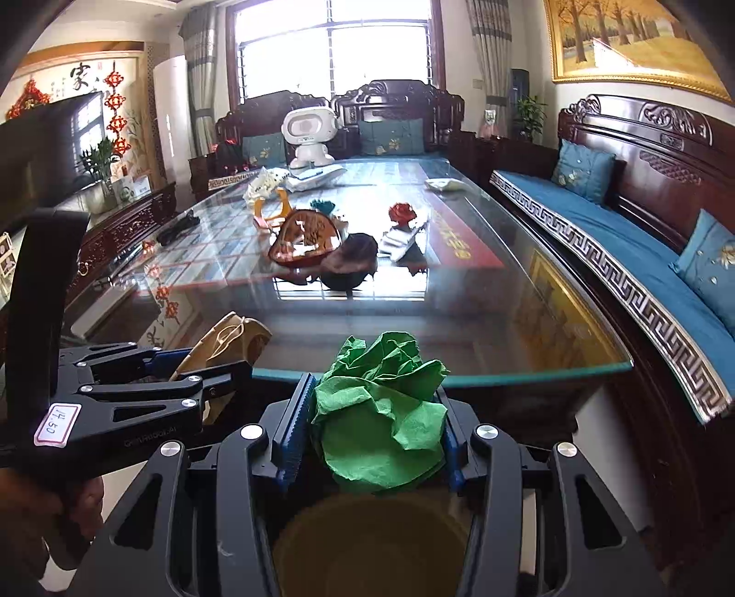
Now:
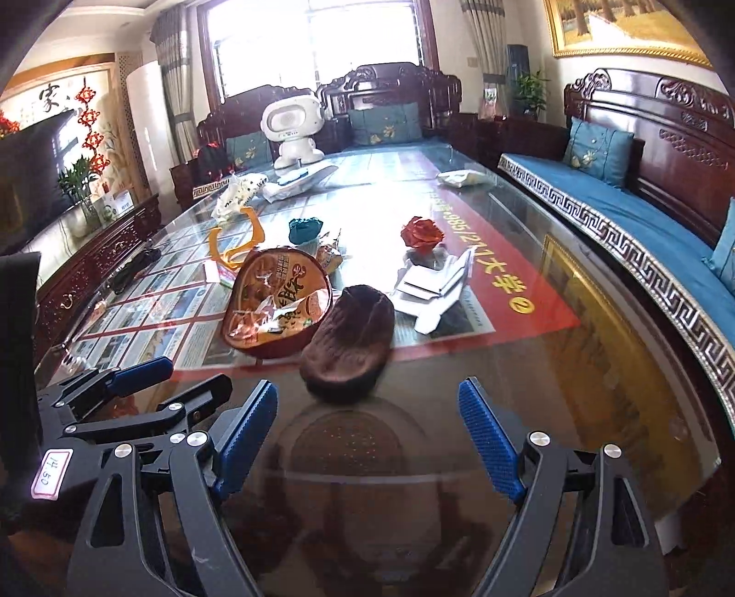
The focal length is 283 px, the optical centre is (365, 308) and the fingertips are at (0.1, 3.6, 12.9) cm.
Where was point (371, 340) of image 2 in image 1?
[362, 258]
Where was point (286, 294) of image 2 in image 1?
[311, 239]
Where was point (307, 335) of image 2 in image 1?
[324, 255]
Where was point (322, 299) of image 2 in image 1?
[333, 241]
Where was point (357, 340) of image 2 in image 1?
[354, 259]
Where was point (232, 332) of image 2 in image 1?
[275, 254]
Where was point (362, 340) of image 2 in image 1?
[357, 258]
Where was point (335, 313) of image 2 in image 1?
[342, 246]
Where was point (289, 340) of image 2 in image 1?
[313, 258]
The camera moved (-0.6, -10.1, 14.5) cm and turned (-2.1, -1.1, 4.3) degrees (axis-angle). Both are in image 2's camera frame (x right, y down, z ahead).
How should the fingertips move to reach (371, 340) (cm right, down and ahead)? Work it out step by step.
Same point in image 1: (362, 258)
Lens distortion: small
With the camera's turn undone = (362, 258) rotated by (2.1, 1.1, -4.3) degrees = (363, 247)
Parallax in y = 247 − 340 = -93 px
Pixels from centre = 247 − 308 = -61 px
Depth = (focal length × move down − pixels from centre × move ahead) ÷ parallax = (283 × (-10.1) − (-61) × 14.5) ÷ (-93) = (-2858.3 − (-884.5)) ÷ (-93) = -1973.8 ÷ (-93) = 21.2 cm
Right of the camera = (x − centre x) × depth ÷ focal length = (371 − 365) × 21.2 ÷ 283 = 0.4 cm
Down from the camera = (y − centre y) × depth ÷ focal length = (340 − 308) × 21.2 ÷ 283 = 2.4 cm
Offset = (right, down, depth) − fingertips = (0.4, 2.4, 21.2) − (0.1, 3.6, 12.9) = (0.3, -1.2, 8.3) cm
Between the fingers? no
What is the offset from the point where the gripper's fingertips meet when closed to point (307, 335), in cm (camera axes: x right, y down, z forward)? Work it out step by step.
Same point in image 1: (324, 255)
Lens distortion: small
With the camera's turn undone = (324, 255) rotated by (2.1, 1.1, -4.3) degrees = (325, 247)
Parallax in y = 247 − 335 = -88 px
Pixels from centre = 247 − 308 = -61 px
Depth = (focal length × move down − pixels from centre × move ahead) ÷ parallax = (283 × (-10.1) − (-61) × 14.5) ÷ (-88) = (-2858.3 − (-884.5)) ÷ (-88) = -1973.8 ÷ (-88) = 22.4 cm
Right of the camera ≈ -4.8 cm
Down from the camera ≈ 2.2 cm
Offset = (right, down, depth) − fingertips = (-4.8, 2.2, 22.4) − (0.1, 3.6, 12.9) = (-4.9, -1.4, 9.5) cm
Between the fingers? no
